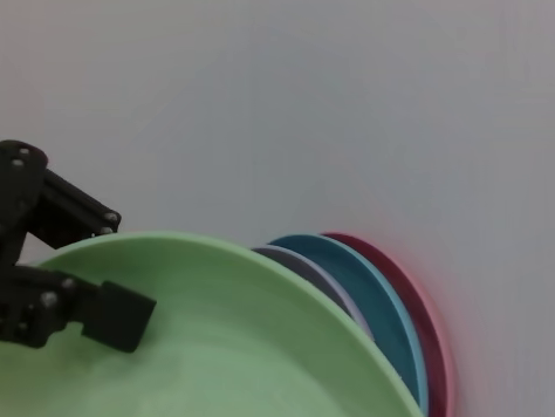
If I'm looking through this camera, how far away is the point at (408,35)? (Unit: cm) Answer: approx. 45.1 centimeters
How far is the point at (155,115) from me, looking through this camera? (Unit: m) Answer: approx. 0.611 meters
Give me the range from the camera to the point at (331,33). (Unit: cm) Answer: approx. 48.9 centimeters
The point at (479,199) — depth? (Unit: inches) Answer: approx. 16.8 inches
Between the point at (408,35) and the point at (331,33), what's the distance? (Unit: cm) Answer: approx. 6.0 centimeters
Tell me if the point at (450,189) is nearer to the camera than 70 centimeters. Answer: yes
